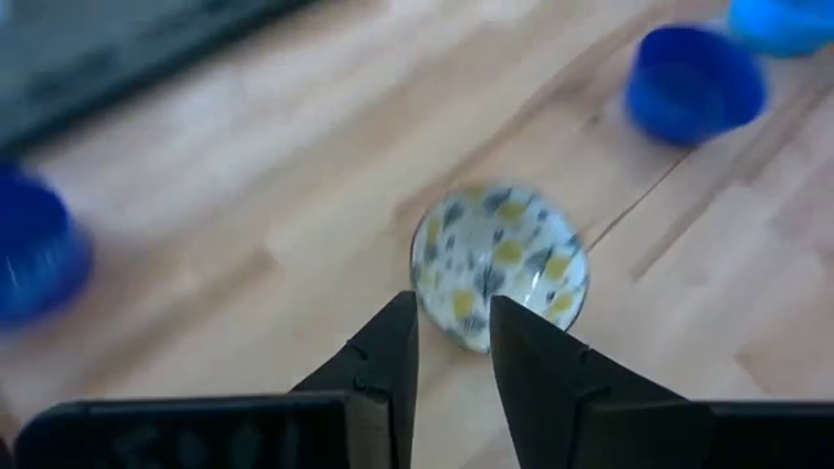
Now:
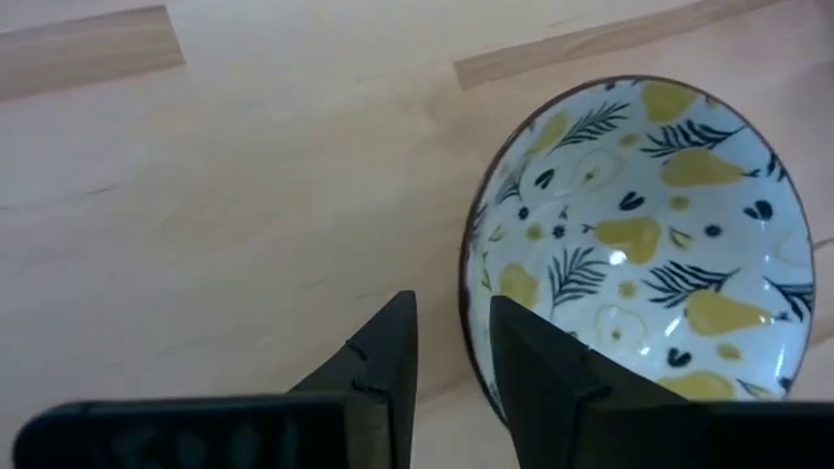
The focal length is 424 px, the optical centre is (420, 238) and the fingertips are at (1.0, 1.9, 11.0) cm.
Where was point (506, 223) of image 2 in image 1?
[442, 269]
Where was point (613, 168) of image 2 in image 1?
[479, 225]
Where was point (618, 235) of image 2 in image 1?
[501, 254]
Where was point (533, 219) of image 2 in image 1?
[455, 263]
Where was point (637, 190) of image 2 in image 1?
[497, 229]
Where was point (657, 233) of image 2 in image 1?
[518, 245]
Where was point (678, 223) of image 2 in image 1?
[523, 236]
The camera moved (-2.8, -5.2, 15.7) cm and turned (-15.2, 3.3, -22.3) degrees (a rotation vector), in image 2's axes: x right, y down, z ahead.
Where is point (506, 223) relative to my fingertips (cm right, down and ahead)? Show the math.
Same point in image 1: (442, 269)
Lens distortion: small
Corrected for the turn = (442, 269) rotated by (15.2, -3.3, 22.3) degrees = (427, 160)
Shift in x = 427 - 506 = -79 px
Pixels from centre = 427 - 420 = 7 px
Depth = (focal length · move right - pixels from centre · move ahead) / shift = (424 · (-2.8) - 7 · 15.7) / (-79) = (-1187.2 - 109.9) / (-79) = -1297.1 / (-79) = 16.4 cm
Right of the camera = (x - centre x) · depth / focal length = (506 - 420) · 16.4 / 424 = 3.3 cm
Down from the camera = (y - centre y) · depth / focal length = (223 - 238) · 16.4 / 424 = -0.6 cm
From the fingertips = (right, down, depth) - fingertips = (3.3, -0.6, 16.4) - (1.0, 1.9, 11.0) = (2.3, -2.5, 5.4) cm
Between the fingers? no
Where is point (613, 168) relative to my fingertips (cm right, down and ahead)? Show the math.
Same point in image 1: (479, 225)
Lens distortion: small
Corrected for the turn = (479, 225) rotated by (15.2, -3.3, 22.3) degrees = (479, 132)
Shift in x = 479 - 613 = -134 px
Pixels from centre = 479 - 420 = 59 px
Depth = (focal length · move right - pixels from centre · move ahead) / shift = (424 · (-2.8) - 59 · 15.7) / (-134) = (-1187.2 - 926.3) / (-134) = -2113.5 / (-134) = 15.8 cm
Right of the camera = (x - centre x) · depth / focal length = (613 - 420) · 15.8 / 424 = 7.2 cm
Down from the camera = (y - centre y) · depth / focal length = (168 - 238) · 15.8 / 424 = -2.6 cm
From the fingertips = (right, down, depth) - fingertips = (7.2, -2.6, 15.8) - (1.0, 1.9, 11.0) = (6.2, -4.5, 4.8) cm
Between the fingers? no
